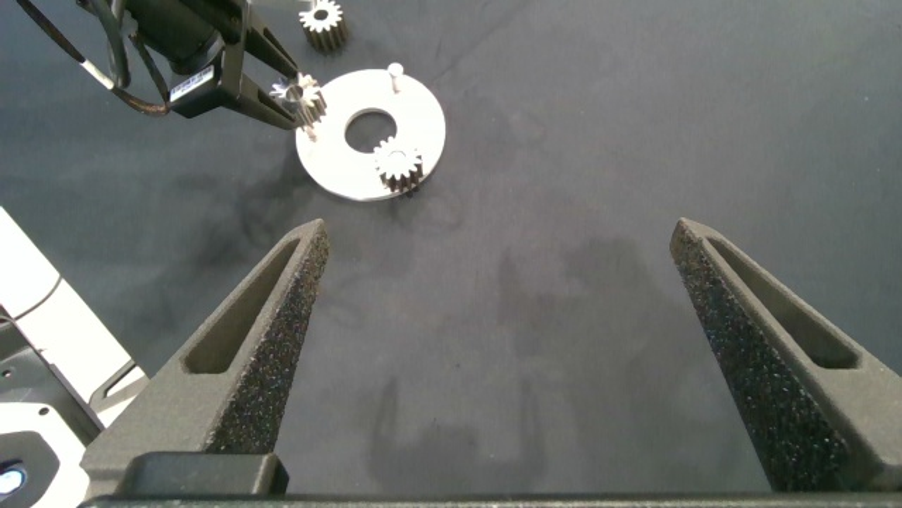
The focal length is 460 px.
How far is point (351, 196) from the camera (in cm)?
40.4
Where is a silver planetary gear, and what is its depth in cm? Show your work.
Position in the image: (399, 160)
Edge pixels: (398, 143), (398, 191)
Span in the image = 191 - 143 = 48 px
Actual span: about 4.2 cm
Distance = focal length * actual span / span in the image = 460 * 4.2 / 48 = 40.2 cm
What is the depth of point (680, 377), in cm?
35.9
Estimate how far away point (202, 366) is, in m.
0.080
